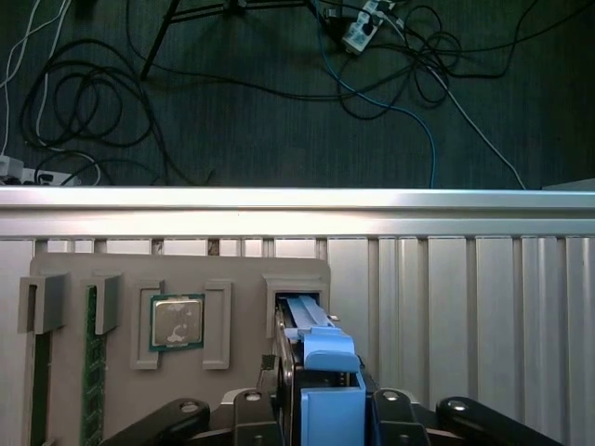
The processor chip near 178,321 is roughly 3 cm across.
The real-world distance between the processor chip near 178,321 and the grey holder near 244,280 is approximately 5 cm.
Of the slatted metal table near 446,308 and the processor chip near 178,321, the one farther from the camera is the slatted metal table.
